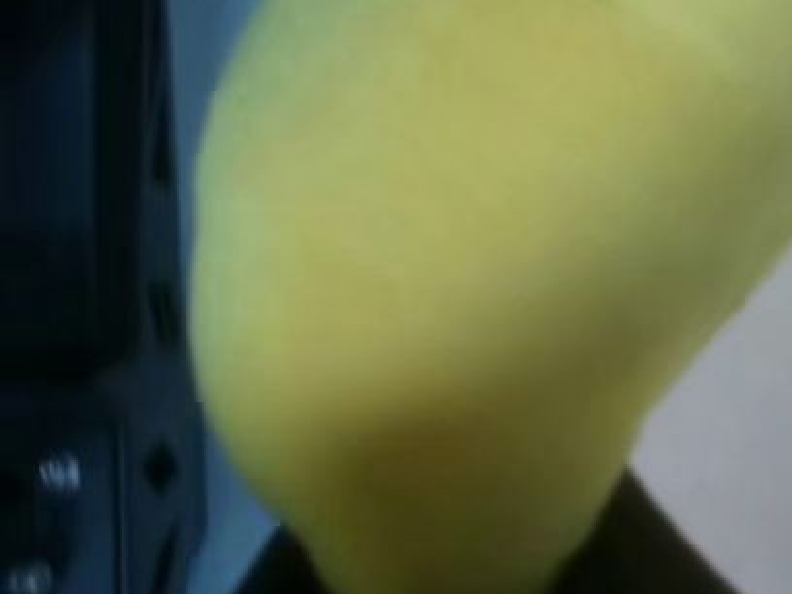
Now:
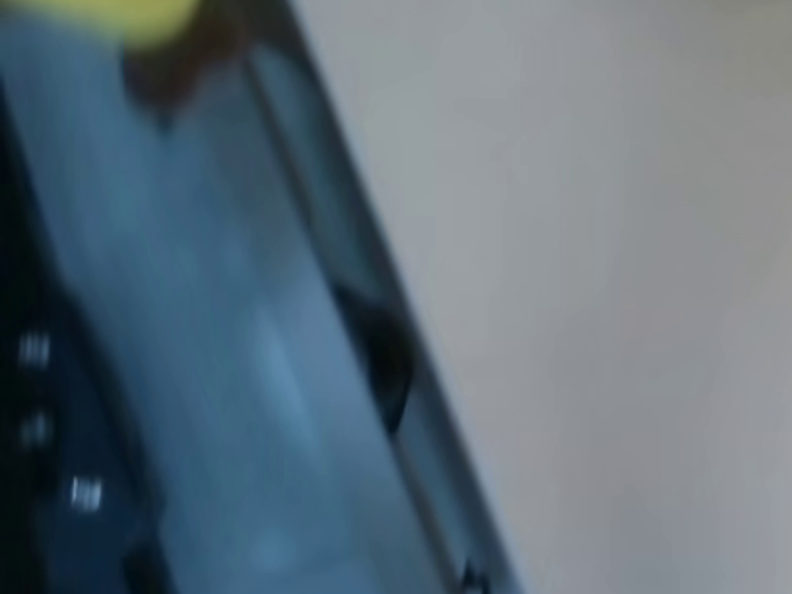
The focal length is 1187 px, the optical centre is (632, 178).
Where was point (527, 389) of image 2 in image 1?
out of view
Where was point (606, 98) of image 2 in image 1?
out of view
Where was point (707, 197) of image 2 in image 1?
out of view
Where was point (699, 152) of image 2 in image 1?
out of view
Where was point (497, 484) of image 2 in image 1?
out of view
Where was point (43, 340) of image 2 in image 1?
[72, 466]
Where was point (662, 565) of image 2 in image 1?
out of view
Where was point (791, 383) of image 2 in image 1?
out of view
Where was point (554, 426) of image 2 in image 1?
out of view
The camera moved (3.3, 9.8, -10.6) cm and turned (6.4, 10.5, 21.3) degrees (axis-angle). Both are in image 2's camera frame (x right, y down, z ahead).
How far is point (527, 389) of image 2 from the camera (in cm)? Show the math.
Match in image 1: out of view, so can't triangulate
Depth ≈ 42.9 cm
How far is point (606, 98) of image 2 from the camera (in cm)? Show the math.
Match in image 1: out of view, so can't triangulate
Depth ≈ 43.9 cm
